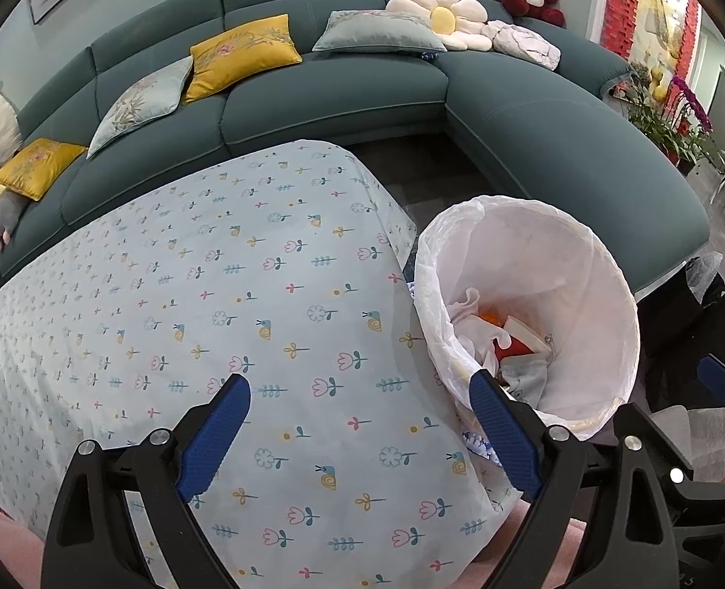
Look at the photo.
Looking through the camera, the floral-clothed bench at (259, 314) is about 262 mm away.
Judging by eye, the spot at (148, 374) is 234 mm from the camera.
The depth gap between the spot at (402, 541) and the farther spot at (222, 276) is 128 mm.
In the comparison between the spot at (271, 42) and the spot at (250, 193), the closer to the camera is the spot at (250, 193).
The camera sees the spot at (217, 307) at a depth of 268 mm.
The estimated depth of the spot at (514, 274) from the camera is 363 mm.
